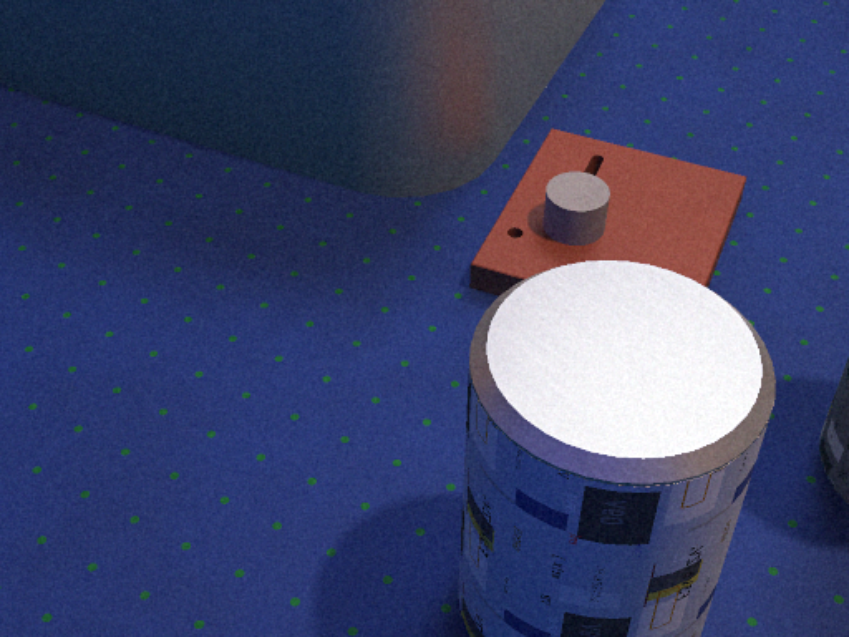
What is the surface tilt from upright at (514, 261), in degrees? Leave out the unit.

90

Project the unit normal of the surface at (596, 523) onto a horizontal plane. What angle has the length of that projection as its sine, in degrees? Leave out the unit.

90

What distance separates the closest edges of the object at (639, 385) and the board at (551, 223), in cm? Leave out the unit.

8

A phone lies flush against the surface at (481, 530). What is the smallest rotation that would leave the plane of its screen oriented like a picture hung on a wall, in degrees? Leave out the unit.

0

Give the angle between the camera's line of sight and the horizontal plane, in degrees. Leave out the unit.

44

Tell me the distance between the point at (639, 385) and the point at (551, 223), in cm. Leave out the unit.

19

